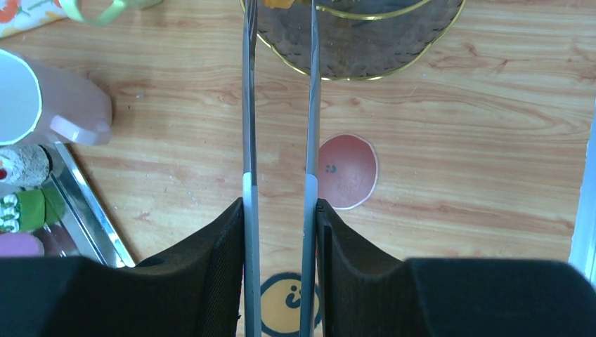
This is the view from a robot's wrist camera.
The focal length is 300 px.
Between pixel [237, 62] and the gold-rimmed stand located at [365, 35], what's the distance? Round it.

0.15 metres.

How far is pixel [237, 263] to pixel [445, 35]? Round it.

0.35 metres.

